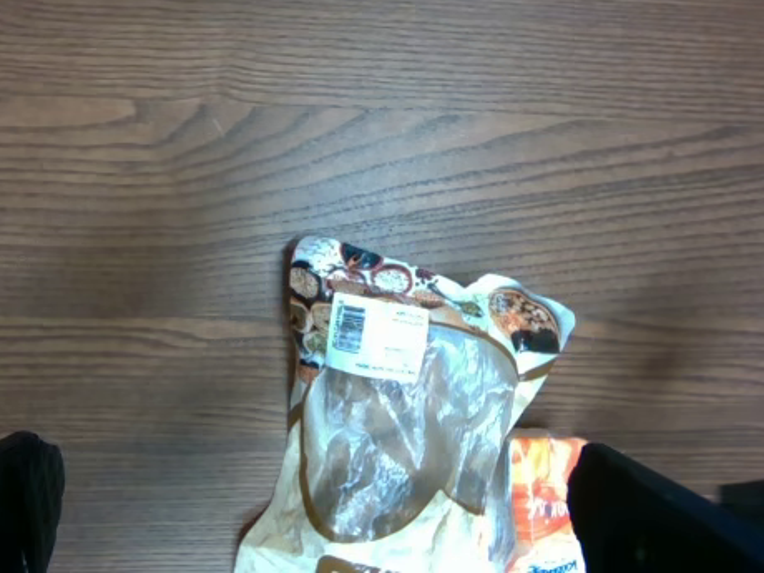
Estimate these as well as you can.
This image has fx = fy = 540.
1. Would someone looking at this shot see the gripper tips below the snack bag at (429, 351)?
yes
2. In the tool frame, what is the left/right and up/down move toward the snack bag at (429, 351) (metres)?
right: 0.060, then down: 0.081
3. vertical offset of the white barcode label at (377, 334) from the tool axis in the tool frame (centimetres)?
down: 7.4
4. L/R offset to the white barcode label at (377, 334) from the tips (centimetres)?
right: 3.4
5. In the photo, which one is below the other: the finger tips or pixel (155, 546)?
pixel (155, 546)
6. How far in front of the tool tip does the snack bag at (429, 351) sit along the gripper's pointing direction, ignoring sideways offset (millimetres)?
157
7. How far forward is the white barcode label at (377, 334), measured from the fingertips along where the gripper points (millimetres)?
160
